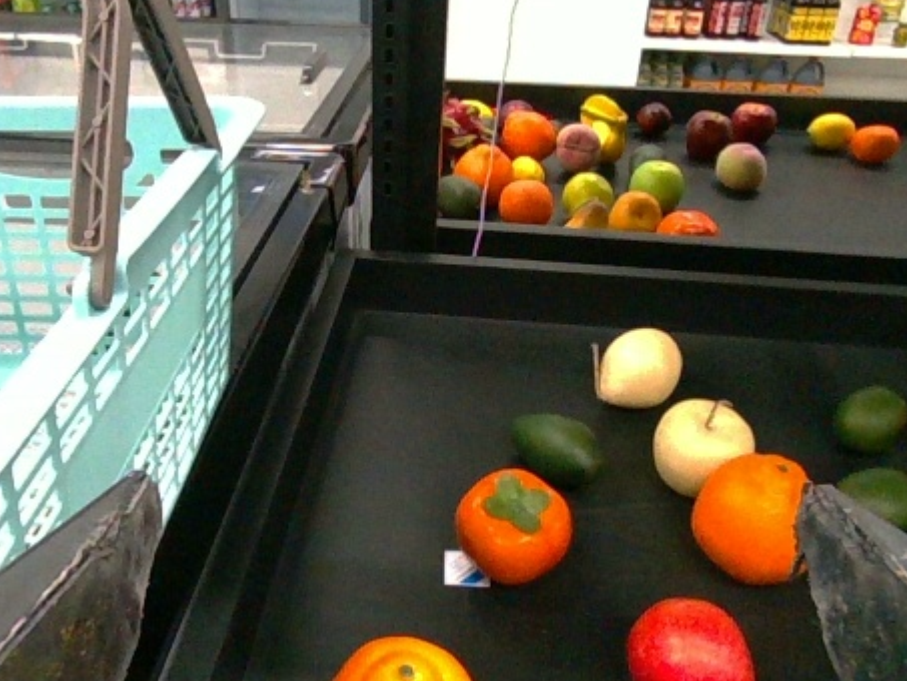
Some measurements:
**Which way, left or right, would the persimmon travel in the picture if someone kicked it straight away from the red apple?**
Left.

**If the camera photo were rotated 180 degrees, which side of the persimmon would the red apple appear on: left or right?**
Left.

